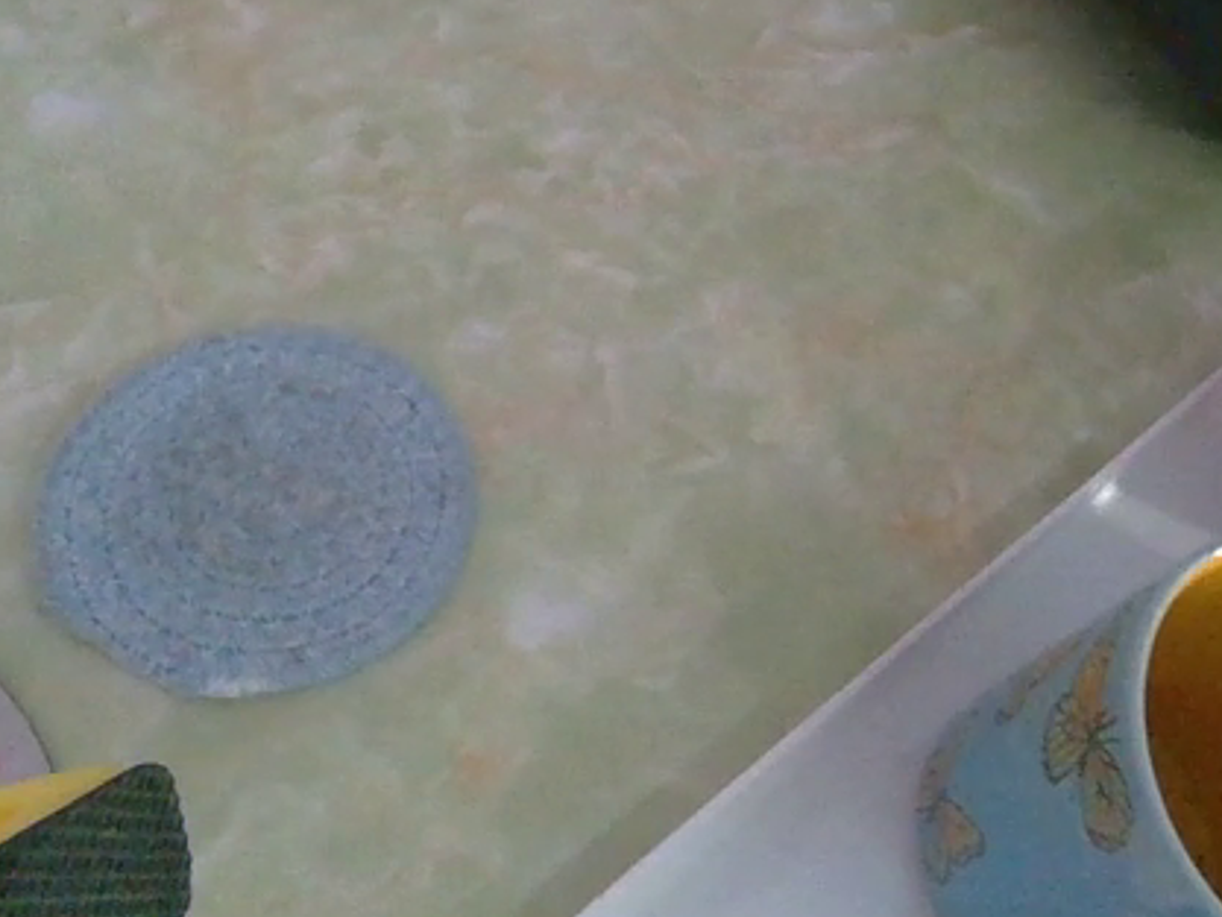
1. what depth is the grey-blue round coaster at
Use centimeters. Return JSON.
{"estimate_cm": 29.8}
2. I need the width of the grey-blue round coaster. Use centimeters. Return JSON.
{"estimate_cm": 10.7}
